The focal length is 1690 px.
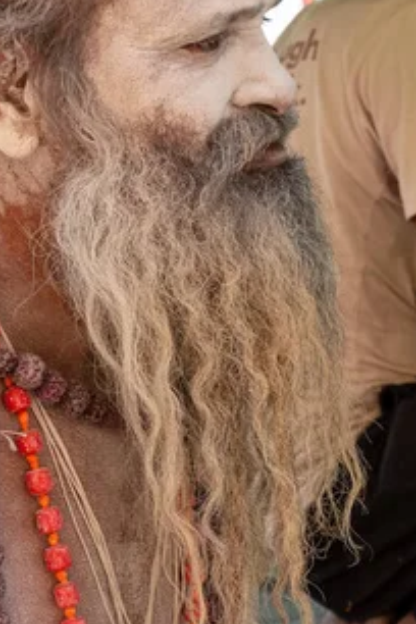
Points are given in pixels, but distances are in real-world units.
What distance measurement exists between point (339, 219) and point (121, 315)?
171cm

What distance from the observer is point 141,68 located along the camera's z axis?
70.0 inches

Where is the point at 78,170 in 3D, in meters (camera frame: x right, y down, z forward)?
(-0.14, -0.15, 1.80)

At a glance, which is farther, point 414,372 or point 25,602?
point 414,372

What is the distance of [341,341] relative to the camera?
77.5 inches

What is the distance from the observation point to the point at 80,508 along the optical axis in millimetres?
1843

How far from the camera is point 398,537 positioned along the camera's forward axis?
3405 mm

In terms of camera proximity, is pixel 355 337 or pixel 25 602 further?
pixel 355 337

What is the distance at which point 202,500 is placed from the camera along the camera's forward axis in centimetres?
190

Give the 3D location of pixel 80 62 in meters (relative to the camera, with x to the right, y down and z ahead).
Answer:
(-0.14, -0.27, 1.79)

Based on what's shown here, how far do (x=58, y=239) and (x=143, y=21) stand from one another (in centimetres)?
25

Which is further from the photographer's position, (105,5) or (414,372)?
(414,372)

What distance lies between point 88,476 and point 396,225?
169cm

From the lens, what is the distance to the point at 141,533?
1888 mm

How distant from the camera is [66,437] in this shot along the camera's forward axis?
6.07ft

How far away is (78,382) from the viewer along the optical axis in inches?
73.6

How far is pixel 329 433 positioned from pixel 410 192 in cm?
130

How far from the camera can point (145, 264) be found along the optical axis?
1.80 meters

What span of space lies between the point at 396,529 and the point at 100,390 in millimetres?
1642

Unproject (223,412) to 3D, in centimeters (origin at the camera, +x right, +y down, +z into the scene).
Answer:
(2, 11, 185)

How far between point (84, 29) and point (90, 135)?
0.37 feet
